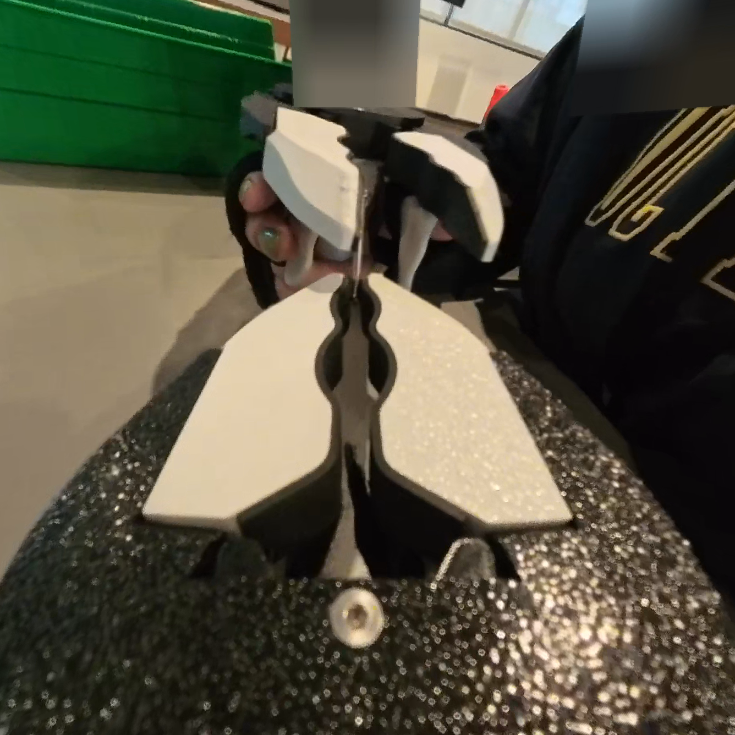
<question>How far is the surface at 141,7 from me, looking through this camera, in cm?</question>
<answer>38.4</answer>
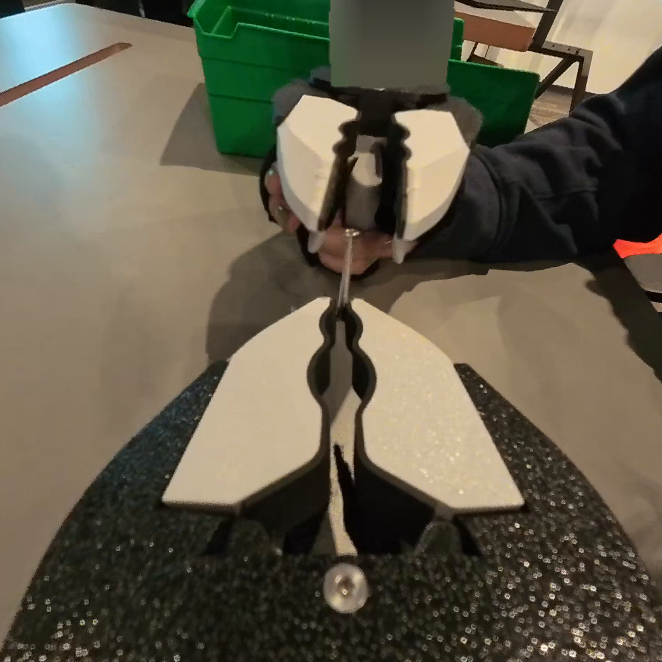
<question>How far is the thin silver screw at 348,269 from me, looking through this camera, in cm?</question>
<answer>13.5</answer>
